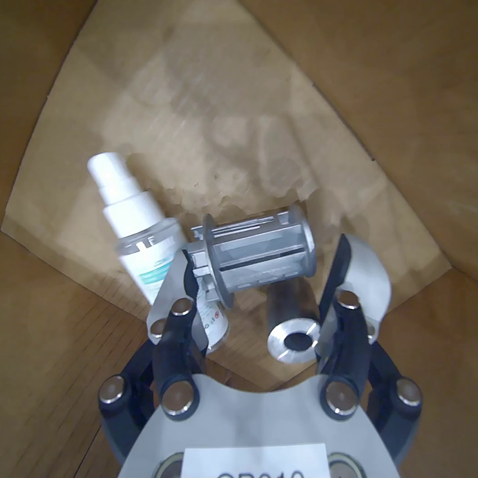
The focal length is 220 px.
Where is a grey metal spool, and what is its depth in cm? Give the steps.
Position in the image: (253, 254)
Edges: (194, 270), (309, 226)
Size in the image = sqrt((309 - 194)^2 + (270 - 226)^2) = 123 px
Real size ≈ 5.9 cm
Distance = focal length * real size / size in the image = 220 * 5.9 / 123 = 10.6 cm
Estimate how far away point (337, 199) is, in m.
0.152
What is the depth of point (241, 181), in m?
0.146
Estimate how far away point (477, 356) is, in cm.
12.7
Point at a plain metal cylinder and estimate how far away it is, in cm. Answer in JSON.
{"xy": [289, 338], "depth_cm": 12.1}
